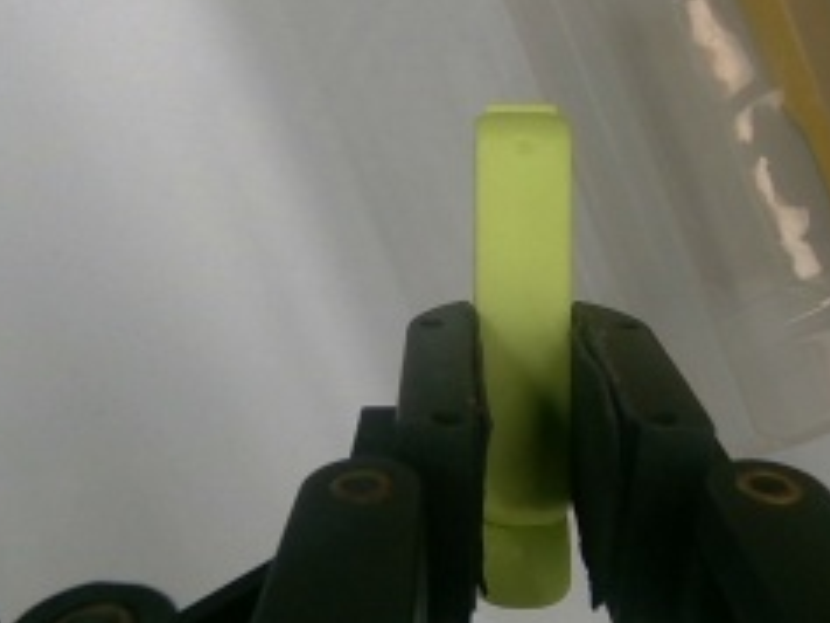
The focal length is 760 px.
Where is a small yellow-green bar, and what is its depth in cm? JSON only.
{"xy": [520, 281], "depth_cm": 9.2}
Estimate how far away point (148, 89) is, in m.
0.230
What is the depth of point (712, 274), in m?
0.234
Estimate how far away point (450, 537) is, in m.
0.076
